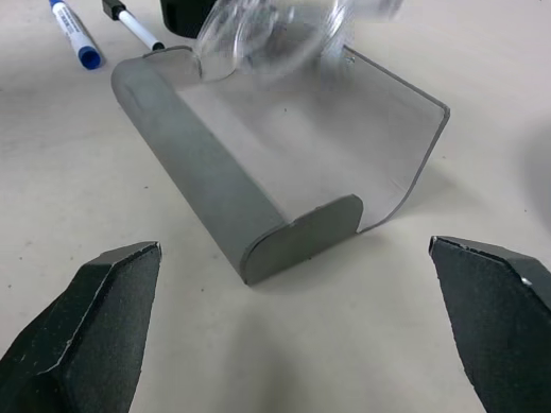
Pixel 228,281 sits 0.162 m from the camera.
In camera coordinates, pixel 227,356 has a depth of 0.141 m.
Pixel 137,28 lies at a distance from pixel 97,110 of about 0.086 m.
As the crow flies, pixel 97,121 to pixel 281,231 is 0.139 m.
The nearer to the camera, of pixel 137,28 and pixel 474,355, is pixel 474,355.
